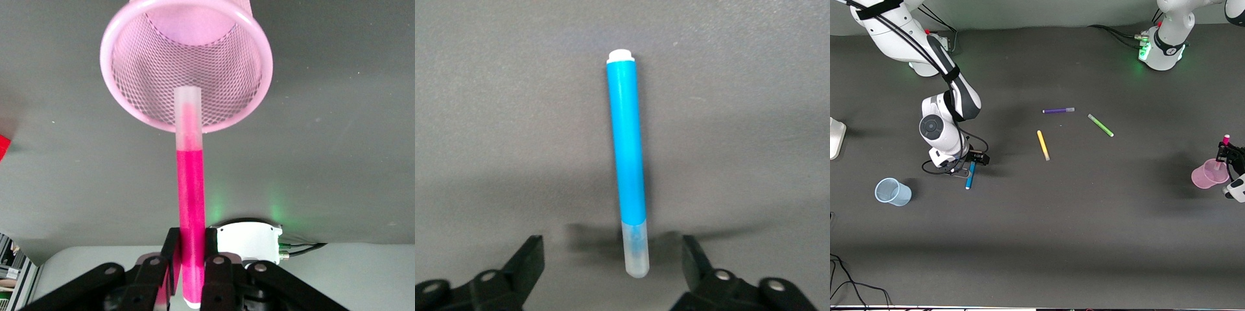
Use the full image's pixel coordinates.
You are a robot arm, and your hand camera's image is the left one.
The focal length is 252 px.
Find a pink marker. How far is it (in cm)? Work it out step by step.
Position in the image: (191, 194)
Opposite edges: (178, 198), (204, 196)
Size in pixels = √((204 − 178)² + (198 − 196)²) = 26 px
Real size ≈ 1.5 cm
Depth = focal length × real size ÷ size in pixels = 252 × 1.5 ÷ 26 = 14.5 cm
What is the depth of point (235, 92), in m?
0.17
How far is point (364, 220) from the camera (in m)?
0.61
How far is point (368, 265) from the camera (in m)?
0.79
